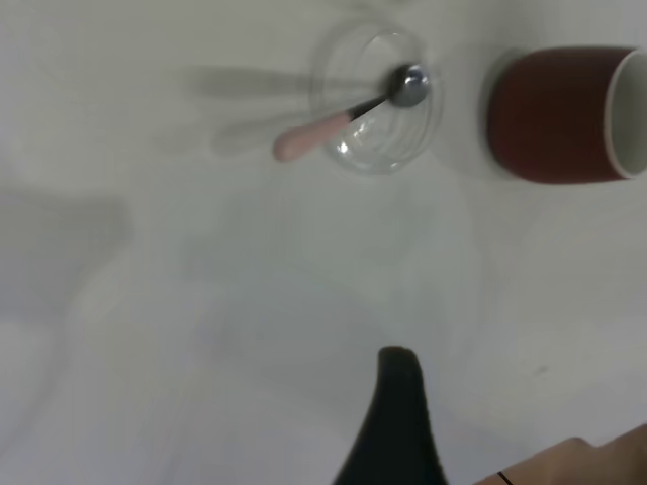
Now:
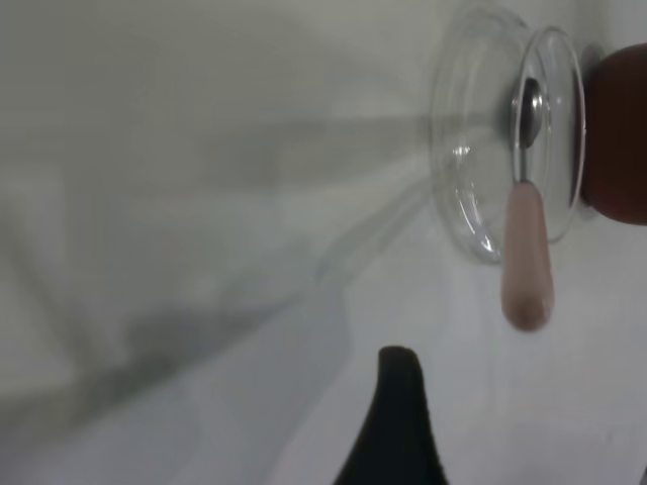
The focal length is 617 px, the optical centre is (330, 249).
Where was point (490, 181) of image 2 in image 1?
[373, 125]
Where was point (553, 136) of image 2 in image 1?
[454, 107]
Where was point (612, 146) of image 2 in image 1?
[497, 116]
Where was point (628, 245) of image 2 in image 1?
[577, 215]
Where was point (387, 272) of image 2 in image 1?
[267, 159]
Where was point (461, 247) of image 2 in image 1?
[340, 161]
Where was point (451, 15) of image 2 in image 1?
[334, 16]
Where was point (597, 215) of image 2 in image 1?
[521, 178]
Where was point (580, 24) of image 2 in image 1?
[496, 30]
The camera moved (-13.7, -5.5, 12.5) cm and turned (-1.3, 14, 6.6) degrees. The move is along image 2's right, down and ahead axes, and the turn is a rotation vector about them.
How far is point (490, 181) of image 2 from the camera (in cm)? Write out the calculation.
Match in image 1: (373, 125)
Lens distortion: small
With the camera's turn undone = (373, 125) rotated by (1.3, -14, -6.6) degrees = (205, 113)
Shift in x = 205 - 490 = -285 px
Pixels from centre = 205 - 330 = -125 px
Depth = (focal length * move right - pixels from centre * move ahead) / shift = (617 * (-13.7) - (-125) * 12.5) / (-285) = (-8452.9 - (-1562.5)) / (-285) = -6890.4 / (-285) = 24.2 cm
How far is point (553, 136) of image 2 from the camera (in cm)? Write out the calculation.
Match in image 1: (454, 107)
Lens distortion: small
With the camera's turn undone = (454, 107) rotated by (1.3, -14, -6.6) degrees = (284, 90)
Shift in x = 284 - 553 = -269 px
Pixels from centre = 284 - 330 = -46 px
Depth = (focal length * move right - pixels from centre * move ahead) / shift = (617 * (-13.7) - (-46) * 12.5) / (-269) = (-8452.9 - (-575)) / (-269) = -7877.9 / (-269) = 29.3 cm
